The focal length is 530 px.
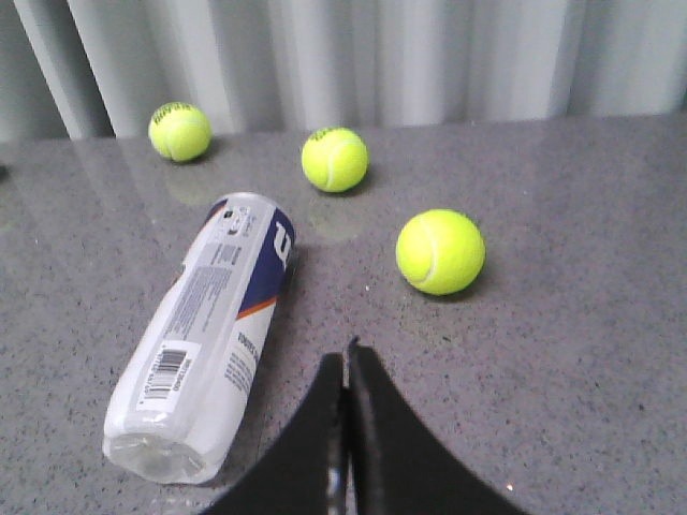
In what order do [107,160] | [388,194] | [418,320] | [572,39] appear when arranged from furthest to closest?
[107,160] → [572,39] → [388,194] → [418,320]

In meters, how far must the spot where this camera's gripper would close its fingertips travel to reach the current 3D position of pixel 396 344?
0.273

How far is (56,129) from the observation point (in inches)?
29.48

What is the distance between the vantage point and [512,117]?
0.684m

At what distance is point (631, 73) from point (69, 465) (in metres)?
0.691

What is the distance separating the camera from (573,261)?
1.449 feet

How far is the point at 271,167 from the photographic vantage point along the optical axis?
24.00 inches

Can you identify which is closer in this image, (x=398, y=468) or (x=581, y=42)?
(x=398, y=468)

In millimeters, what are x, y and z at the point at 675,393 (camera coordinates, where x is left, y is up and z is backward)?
(-213, -94, -338)

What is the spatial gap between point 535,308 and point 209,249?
0.246 metres

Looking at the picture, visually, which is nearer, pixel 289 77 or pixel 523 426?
pixel 523 426

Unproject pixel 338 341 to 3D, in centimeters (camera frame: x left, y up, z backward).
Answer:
(0.1, -7.2, -39.1)

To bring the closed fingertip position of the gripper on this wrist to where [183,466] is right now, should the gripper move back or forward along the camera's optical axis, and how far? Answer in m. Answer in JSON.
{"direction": "forward", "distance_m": 0.176}

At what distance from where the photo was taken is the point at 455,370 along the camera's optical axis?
362mm

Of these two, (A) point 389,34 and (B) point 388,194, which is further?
(A) point 389,34

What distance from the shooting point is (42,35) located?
633mm

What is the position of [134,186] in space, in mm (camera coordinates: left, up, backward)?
(231, 66, -597)

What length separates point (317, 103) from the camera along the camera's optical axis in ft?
2.230

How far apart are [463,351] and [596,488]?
11.4 centimetres

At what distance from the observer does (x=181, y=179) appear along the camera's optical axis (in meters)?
0.602

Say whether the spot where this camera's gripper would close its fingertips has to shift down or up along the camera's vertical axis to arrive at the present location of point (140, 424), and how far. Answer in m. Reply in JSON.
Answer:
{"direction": "down", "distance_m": 0.060}

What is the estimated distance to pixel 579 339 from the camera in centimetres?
37.7

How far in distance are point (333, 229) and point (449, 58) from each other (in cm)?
28.5

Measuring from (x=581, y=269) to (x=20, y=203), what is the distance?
57.1 cm

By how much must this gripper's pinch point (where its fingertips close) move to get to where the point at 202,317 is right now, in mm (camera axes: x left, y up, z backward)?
(87, -12, -207)

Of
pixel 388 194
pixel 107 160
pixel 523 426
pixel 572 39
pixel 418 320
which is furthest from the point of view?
pixel 107 160

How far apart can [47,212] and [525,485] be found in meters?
0.519
